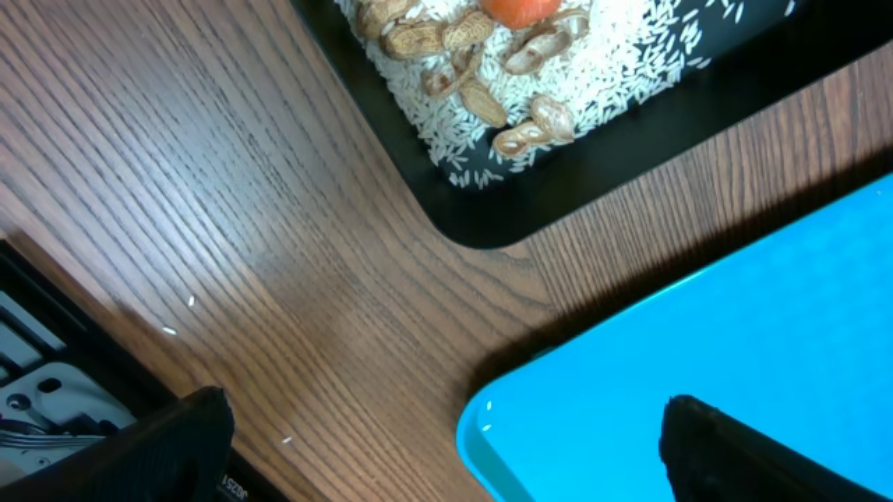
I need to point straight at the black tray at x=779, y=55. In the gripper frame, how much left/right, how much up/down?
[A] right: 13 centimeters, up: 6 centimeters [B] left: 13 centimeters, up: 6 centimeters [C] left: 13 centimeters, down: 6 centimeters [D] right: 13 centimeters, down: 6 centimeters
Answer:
[A]
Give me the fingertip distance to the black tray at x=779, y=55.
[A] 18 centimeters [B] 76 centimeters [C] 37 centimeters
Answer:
[A]
